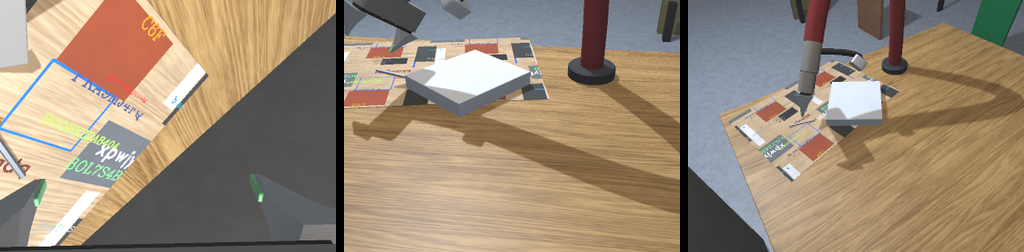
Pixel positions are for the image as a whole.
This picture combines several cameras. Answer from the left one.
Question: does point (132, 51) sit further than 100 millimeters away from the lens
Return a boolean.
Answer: True

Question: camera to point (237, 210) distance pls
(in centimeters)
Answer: It's about 48.0 centimeters away.

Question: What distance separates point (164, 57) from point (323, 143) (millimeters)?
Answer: That's roughly 348 millimeters.

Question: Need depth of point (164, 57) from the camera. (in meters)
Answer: It's roughly 0.242 meters from the lens.

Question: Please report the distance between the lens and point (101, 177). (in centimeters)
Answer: Approximately 28.9 centimeters.

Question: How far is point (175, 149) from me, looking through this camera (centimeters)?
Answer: 34.9 centimeters, roughly.

